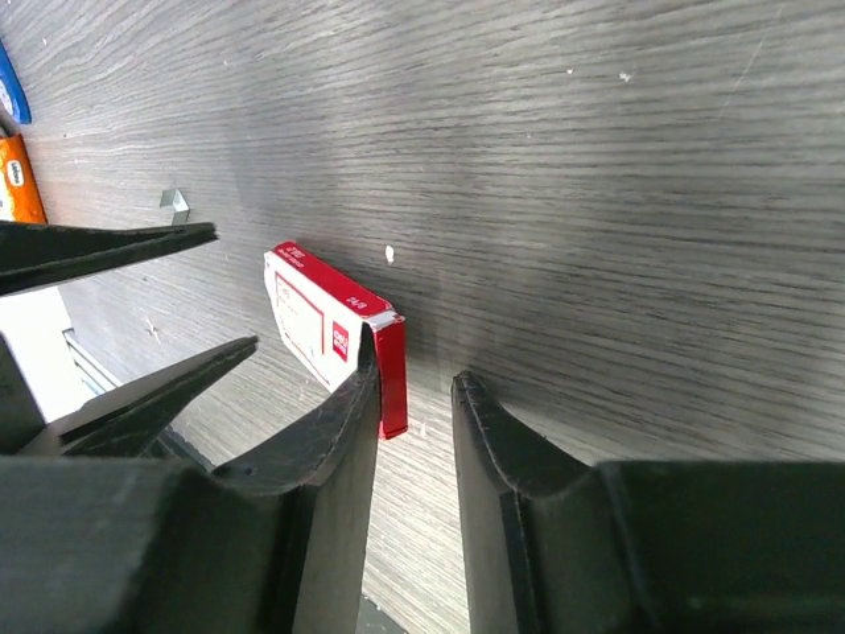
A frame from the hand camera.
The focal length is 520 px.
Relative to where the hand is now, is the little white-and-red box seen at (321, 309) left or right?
Left
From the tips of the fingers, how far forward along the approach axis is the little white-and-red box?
2.1 cm
